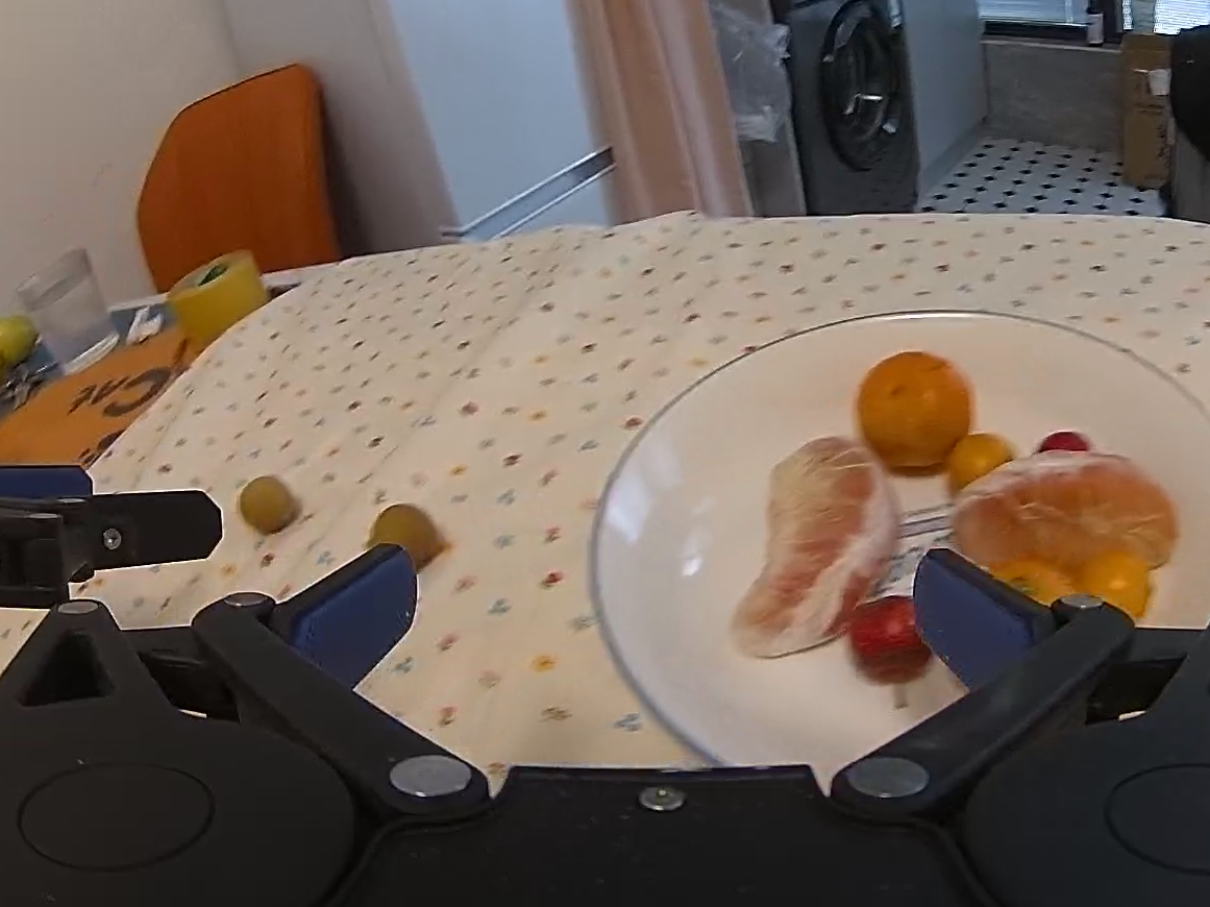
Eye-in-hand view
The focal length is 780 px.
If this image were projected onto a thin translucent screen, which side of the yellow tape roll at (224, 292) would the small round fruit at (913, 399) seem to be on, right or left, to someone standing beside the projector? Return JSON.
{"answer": "right"}
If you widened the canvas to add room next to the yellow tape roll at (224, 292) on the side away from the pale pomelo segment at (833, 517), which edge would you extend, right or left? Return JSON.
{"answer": "left"}
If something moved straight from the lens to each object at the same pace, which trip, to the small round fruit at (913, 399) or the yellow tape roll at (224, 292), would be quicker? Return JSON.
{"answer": "the small round fruit"}
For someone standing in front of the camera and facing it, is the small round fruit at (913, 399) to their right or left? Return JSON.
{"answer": "left"}
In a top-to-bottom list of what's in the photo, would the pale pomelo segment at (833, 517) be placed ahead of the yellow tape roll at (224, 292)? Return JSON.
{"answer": "no"}
